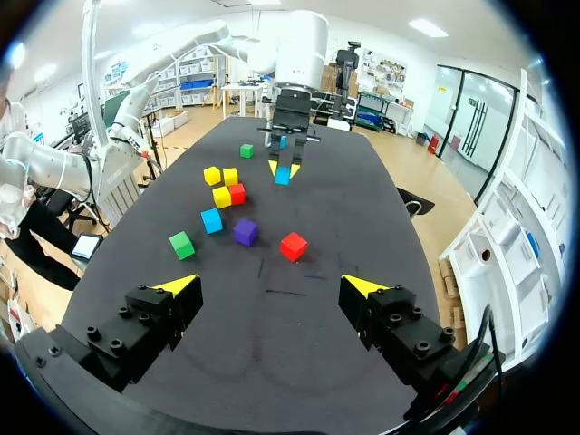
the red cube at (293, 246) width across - 4 centimetres
